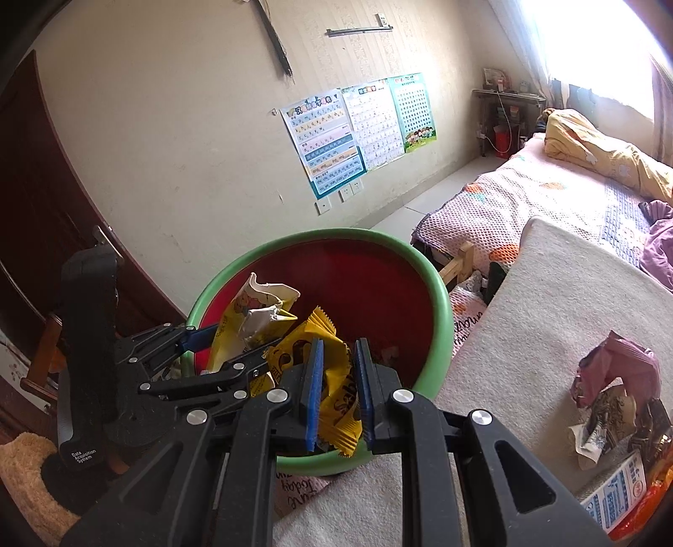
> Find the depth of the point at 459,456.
0.061 meters
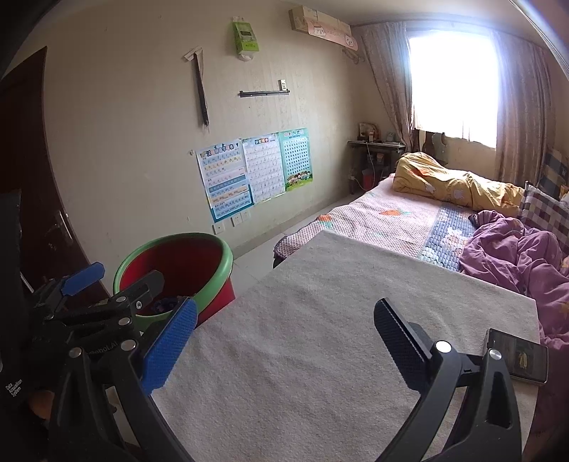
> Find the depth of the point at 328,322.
0.297 meters
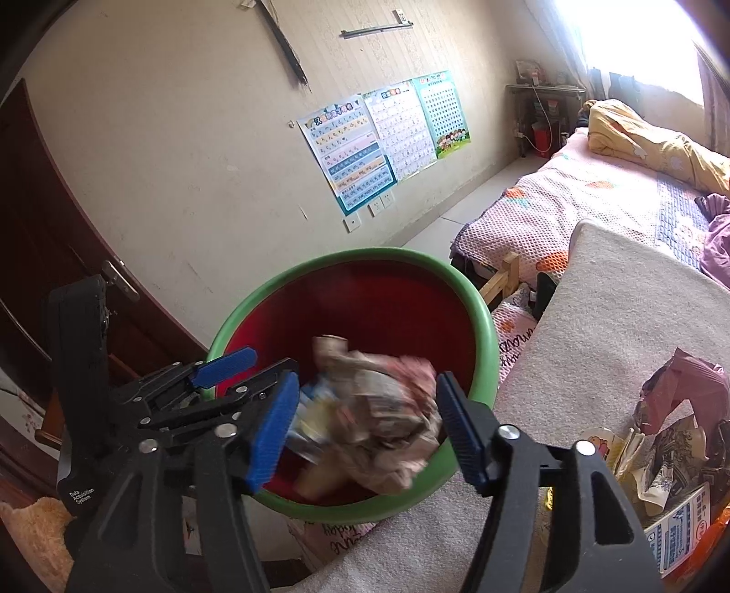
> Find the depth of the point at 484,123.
1.689 meters
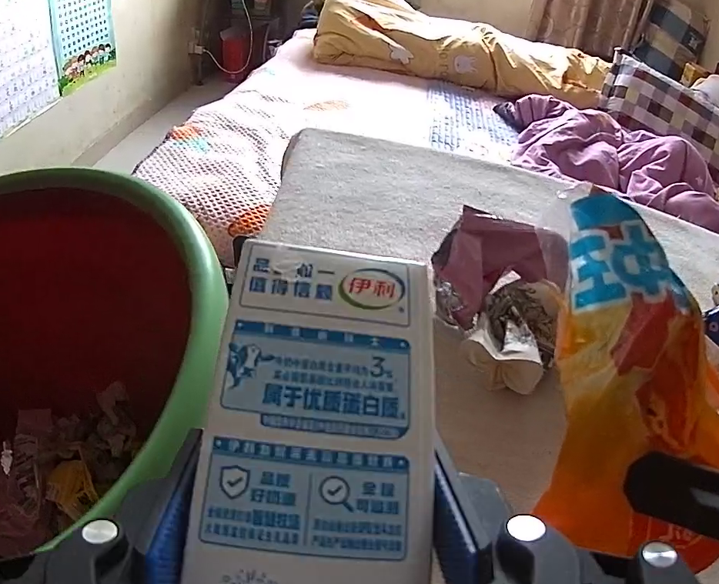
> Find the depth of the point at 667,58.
2.024 meters
